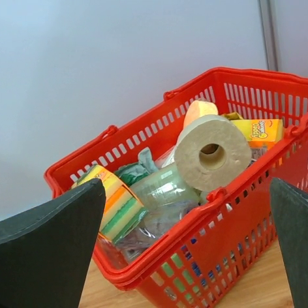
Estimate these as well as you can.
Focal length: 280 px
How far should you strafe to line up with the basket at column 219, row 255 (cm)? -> right: 5.3cm
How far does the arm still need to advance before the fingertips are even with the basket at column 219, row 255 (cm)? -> 5.6cm
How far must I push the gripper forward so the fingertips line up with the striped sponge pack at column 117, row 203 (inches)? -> 4.7in
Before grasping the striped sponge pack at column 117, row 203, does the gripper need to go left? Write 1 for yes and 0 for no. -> 1
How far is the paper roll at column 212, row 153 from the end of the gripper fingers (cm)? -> 28.0cm
